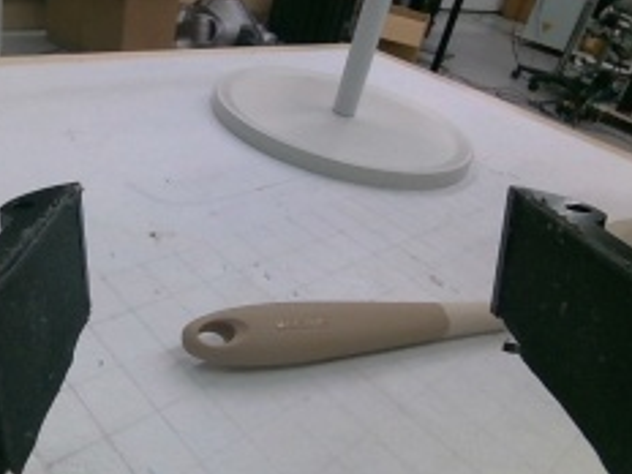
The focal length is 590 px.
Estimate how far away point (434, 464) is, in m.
0.201
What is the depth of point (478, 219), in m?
0.377
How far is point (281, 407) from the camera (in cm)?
21.1
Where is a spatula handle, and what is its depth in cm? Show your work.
Pixel: (311, 330)
Edges: (341, 304), (342, 358)
Size in the image = √((342 − 341)² + (358 − 304)²) = 54 px
True size ≈ 2.1 cm
Depth = focal length × true size ÷ size in the image = 590 × 2.1 ÷ 54 = 22.9 cm
